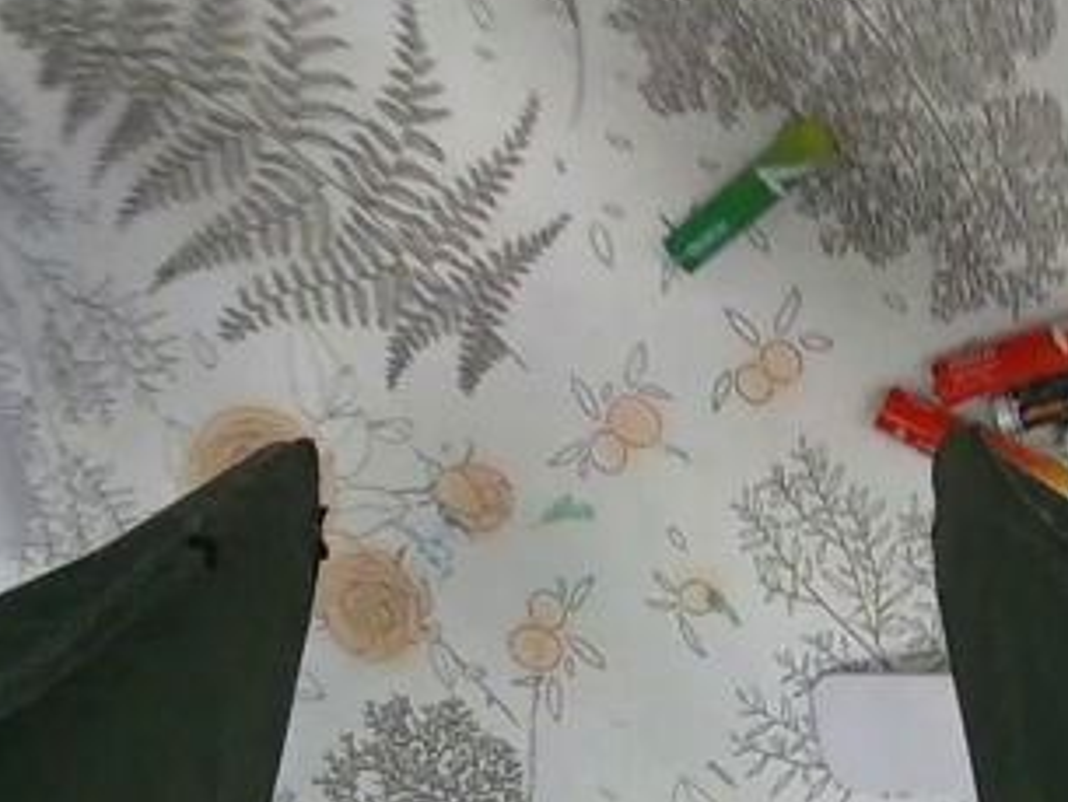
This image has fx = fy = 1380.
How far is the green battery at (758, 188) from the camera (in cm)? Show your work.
True span ≈ 4.3 cm
Opposite edges: (676, 263), (824, 129)
Span in the image = √((824 - 676)² + (263 - 129)²) = 200 px
Depth = focal length · true span / span in the image = 1380 · 4.3 / 200 = 29.7 cm
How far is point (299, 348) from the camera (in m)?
0.334
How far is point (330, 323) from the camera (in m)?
0.331
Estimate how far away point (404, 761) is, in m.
0.339
